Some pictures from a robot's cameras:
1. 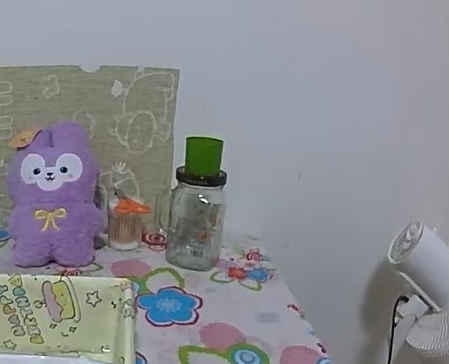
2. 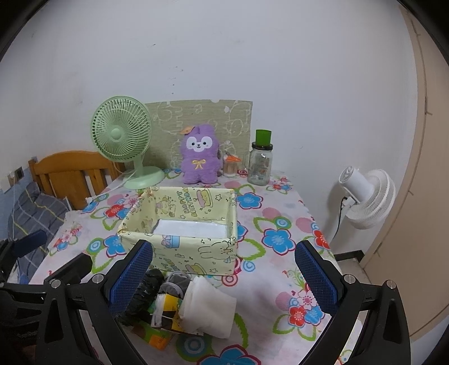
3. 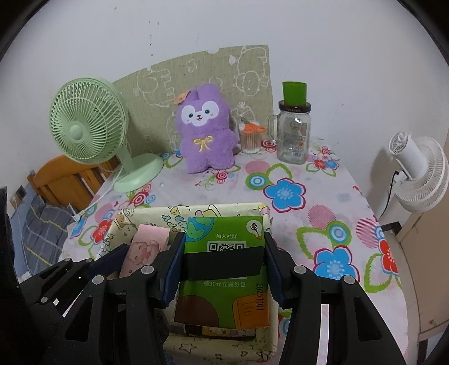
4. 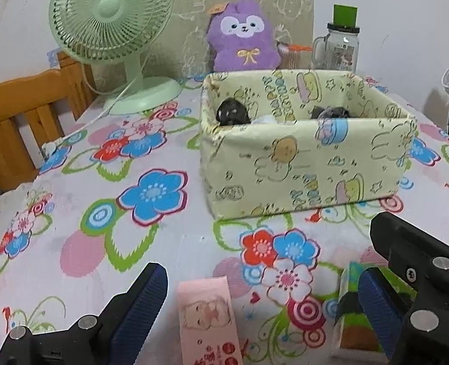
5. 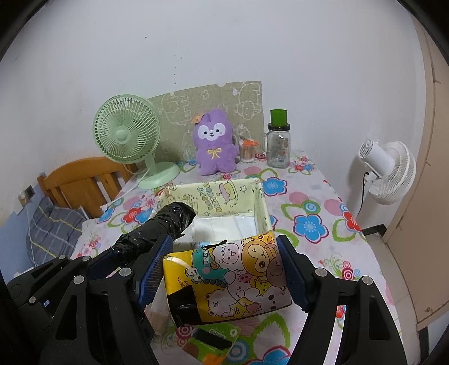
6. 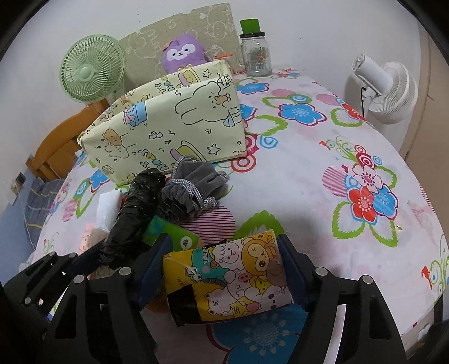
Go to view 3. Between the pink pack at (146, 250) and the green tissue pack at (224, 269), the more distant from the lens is the pink pack.
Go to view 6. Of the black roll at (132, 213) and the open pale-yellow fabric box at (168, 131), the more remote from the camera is the open pale-yellow fabric box.
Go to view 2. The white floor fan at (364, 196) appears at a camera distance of 541 mm.
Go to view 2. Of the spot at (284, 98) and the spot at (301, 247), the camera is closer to the spot at (301, 247).
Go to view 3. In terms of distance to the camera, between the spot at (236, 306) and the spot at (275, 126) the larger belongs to the spot at (275, 126).
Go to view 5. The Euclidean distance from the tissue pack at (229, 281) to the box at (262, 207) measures 190 mm.
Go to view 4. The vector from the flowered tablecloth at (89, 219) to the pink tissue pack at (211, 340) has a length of 195 mm.
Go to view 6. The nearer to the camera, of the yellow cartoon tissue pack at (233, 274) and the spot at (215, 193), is the yellow cartoon tissue pack at (233, 274).
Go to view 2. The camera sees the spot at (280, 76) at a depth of 522 mm.
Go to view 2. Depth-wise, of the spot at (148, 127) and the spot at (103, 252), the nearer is the spot at (103, 252).
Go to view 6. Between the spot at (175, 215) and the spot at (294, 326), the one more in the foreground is the spot at (294, 326).
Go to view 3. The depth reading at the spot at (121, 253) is 138 mm.
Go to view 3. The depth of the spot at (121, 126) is 296 mm.
